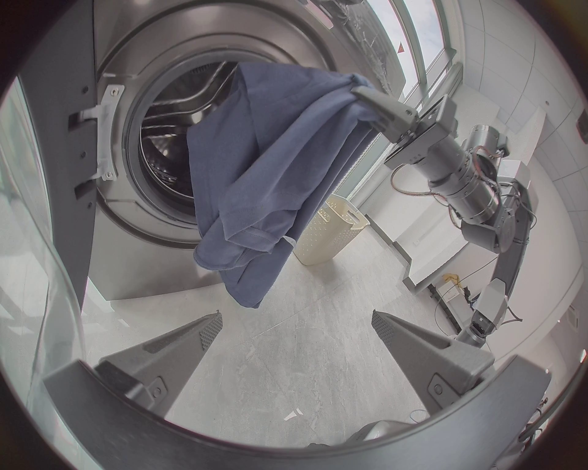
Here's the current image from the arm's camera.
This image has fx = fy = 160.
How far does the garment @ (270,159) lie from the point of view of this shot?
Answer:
Looks like 139 millimeters.
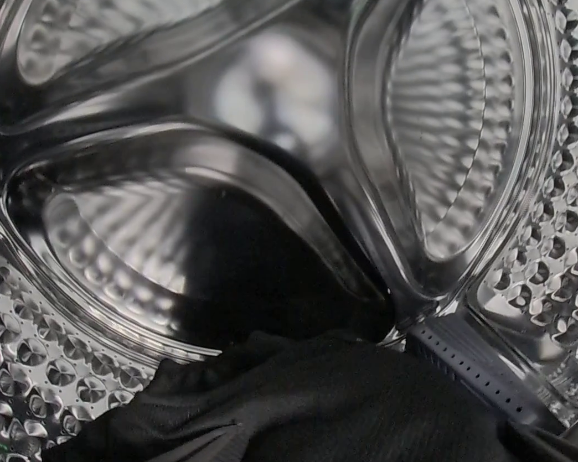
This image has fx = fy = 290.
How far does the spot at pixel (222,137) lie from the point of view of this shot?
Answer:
Looks like 190 millimeters.
